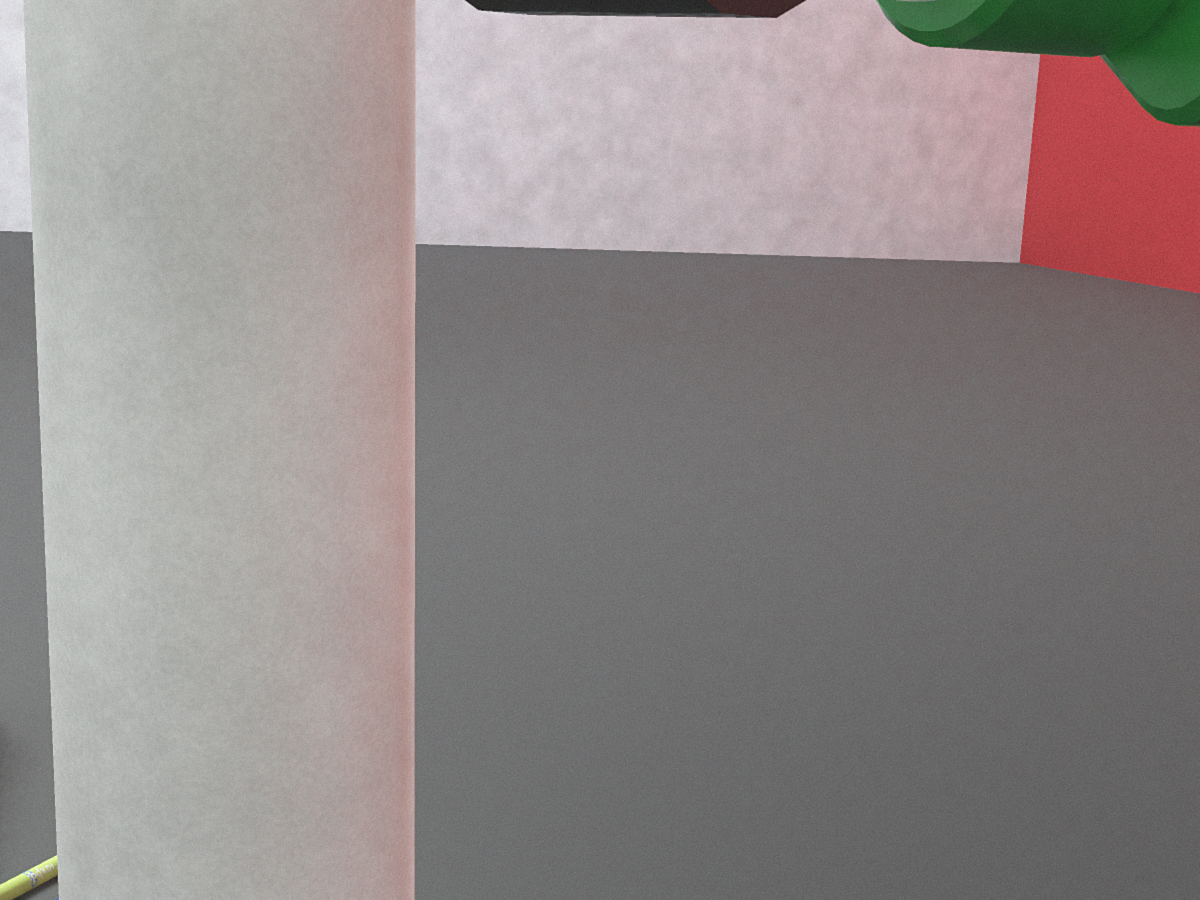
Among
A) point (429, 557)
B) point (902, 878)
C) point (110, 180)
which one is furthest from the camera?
point (429, 557)

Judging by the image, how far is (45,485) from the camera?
9.28 inches

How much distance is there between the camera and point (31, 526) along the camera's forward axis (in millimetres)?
1394

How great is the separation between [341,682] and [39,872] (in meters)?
0.593

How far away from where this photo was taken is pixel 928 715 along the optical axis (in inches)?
42.47

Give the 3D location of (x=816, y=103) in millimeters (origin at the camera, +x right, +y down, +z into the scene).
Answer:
(505, -808, 4528)

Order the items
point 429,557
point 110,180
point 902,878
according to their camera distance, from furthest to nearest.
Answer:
point 429,557
point 902,878
point 110,180

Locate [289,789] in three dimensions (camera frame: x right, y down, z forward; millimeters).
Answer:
(-38, 41, 235)

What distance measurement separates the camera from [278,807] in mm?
235

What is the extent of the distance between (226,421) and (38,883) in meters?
0.609

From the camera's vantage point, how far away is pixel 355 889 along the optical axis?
24.4 centimetres

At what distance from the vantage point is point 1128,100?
173.89 inches

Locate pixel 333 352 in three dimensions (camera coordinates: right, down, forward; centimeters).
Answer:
(-3.1, -1.1, 22.7)

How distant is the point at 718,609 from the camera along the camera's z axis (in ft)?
4.201

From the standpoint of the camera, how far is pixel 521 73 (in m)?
4.246

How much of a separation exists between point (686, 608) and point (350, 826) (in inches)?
41.03

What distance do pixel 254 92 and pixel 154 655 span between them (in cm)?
6.7

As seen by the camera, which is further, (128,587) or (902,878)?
(902,878)

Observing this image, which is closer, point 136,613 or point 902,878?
point 136,613

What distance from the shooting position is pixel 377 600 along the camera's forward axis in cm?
23.9

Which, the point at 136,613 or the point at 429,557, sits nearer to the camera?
the point at 136,613

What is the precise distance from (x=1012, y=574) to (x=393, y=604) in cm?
123.9

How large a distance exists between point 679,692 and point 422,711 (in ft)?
0.499
